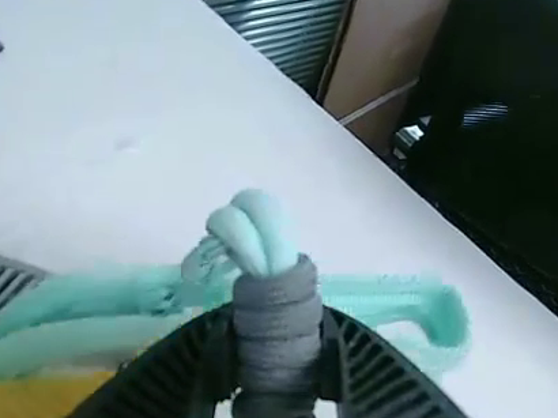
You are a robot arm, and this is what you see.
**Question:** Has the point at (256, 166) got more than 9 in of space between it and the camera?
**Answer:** Yes.

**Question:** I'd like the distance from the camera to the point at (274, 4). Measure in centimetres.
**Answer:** 110.4

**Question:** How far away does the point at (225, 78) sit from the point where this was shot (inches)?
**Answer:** 22.7

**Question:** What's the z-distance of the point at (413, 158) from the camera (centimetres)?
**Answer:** 78.5

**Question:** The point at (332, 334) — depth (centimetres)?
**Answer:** 11.8

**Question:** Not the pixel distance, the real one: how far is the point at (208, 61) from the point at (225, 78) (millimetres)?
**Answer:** 26

